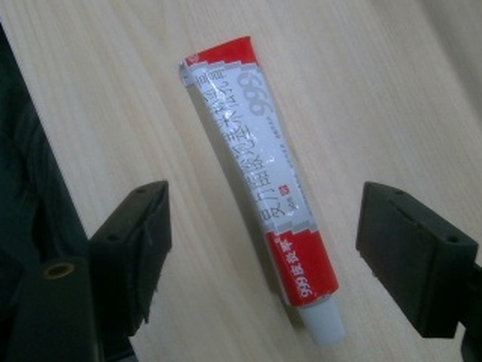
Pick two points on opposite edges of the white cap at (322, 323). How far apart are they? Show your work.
Actual size ≈ 1.3 cm
Edges: (307, 329), (339, 317)
Size in the image = √((339 − 307)² + (329 − 317)²) = 34 px
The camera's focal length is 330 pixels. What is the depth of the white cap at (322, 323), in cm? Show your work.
Distance from the camera = focal length × actual size ÷ size in the image = 330 × 1.3 ÷ 34 = 12.6 cm
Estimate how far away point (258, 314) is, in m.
0.139
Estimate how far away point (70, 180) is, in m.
0.140
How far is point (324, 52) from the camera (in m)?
0.149
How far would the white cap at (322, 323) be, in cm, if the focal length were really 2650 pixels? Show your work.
Distance from the camera = focal length × actual size ÷ size in the image = 2650 × 1.3 ÷ 34 = 101.3 cm
